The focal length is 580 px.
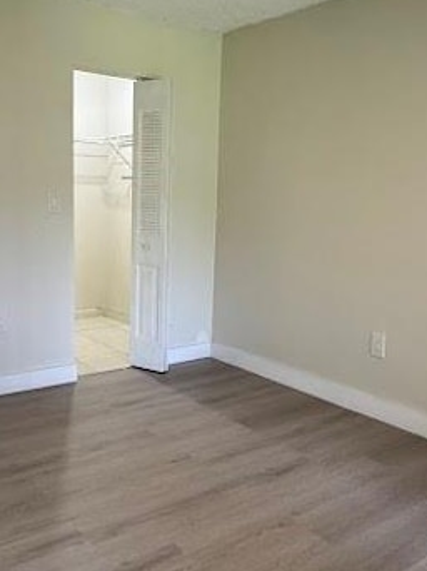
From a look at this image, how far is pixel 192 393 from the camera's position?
374 cm

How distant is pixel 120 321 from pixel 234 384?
6.43 feet

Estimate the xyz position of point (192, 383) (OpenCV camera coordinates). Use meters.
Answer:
(-0.16, 0.67, 3.95)

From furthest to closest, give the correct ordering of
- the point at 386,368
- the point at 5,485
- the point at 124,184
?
the point at 124,184 → the point at 386,368 → the point at 5,485

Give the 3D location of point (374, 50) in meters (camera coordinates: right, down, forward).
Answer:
(0.89, -1.30, 3.32)

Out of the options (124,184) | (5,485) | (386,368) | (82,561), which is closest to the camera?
(82,561)

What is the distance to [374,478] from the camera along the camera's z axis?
2.71 m

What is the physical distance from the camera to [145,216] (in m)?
4.18

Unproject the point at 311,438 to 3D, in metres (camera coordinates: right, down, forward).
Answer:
(0.51, 0.82, 3.12)

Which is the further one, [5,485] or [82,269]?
[82,269]

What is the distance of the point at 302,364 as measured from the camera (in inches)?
153

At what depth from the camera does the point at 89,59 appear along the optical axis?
367 centimetres

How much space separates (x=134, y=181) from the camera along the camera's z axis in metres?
4.19

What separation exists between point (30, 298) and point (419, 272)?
2319mm

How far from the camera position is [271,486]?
8.47 ft

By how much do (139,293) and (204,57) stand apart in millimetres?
1767

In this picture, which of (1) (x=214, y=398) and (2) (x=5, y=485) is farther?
(1) (x=214, y=398)

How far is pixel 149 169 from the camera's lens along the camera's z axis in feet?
13.4

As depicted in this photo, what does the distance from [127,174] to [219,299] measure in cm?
171

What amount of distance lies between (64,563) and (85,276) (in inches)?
155

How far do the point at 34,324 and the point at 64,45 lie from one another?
1744 millimetres

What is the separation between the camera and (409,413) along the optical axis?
3263 mm

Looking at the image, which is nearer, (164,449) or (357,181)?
(164,449)
